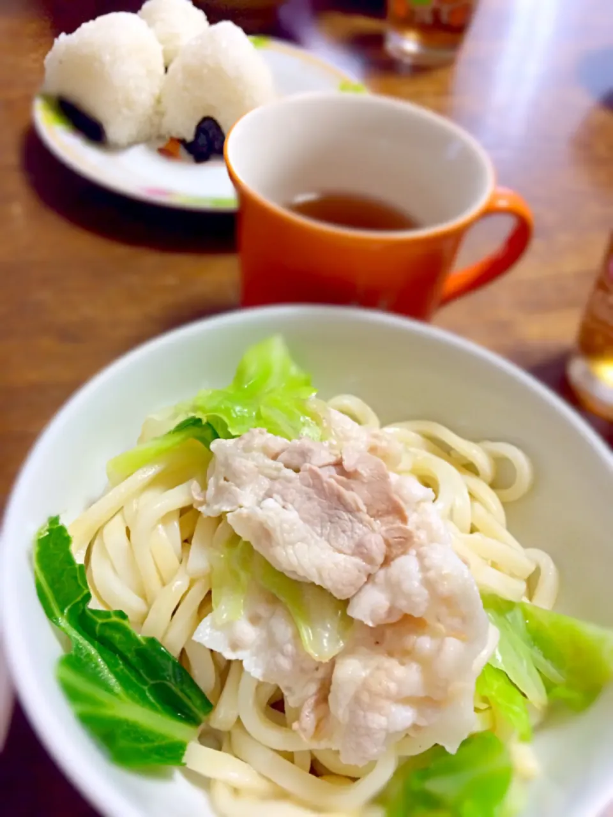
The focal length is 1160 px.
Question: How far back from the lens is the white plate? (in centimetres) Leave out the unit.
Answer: 54.3

